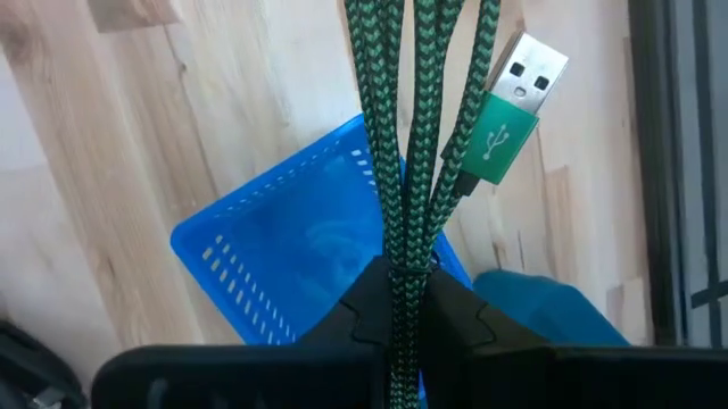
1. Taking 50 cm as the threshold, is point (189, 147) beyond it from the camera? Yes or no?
no
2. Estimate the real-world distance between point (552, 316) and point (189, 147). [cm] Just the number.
23.4
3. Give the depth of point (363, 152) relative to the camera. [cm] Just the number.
23.2
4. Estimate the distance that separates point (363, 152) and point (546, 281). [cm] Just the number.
13.9
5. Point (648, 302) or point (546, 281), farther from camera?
point (648, 302)
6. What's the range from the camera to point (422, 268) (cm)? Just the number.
8.8
